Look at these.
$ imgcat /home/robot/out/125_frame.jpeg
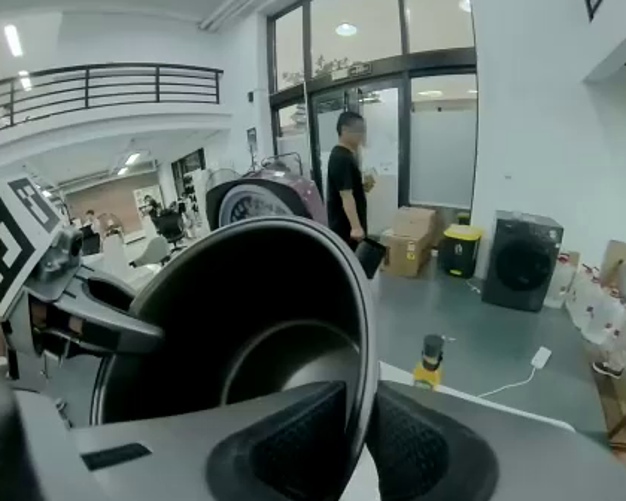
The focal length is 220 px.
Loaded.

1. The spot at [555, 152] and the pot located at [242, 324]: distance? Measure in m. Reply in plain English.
It comes to 2.94 m.
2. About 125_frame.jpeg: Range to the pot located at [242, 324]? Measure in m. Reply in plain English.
Looks like 0.21 m.
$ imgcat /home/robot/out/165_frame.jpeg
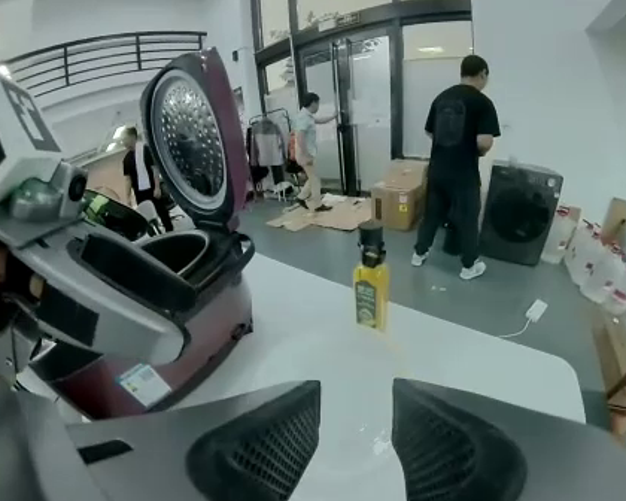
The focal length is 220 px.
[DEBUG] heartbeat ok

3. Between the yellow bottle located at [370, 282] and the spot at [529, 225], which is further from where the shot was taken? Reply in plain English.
My answer is the spot at [529, 225].
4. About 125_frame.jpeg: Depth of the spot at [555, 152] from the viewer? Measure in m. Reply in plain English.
1.39 m, roughly.
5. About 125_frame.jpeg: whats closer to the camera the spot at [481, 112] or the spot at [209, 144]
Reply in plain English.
The spot at [481, 112] is in front.
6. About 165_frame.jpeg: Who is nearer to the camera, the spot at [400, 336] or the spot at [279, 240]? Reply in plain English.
Looks like the spot at [400, 336].
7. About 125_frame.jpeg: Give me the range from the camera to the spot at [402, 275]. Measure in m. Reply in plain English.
It's roughly 2.45 m from the lens.
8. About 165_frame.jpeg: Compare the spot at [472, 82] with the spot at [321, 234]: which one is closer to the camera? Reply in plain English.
The spot at [472, 82].
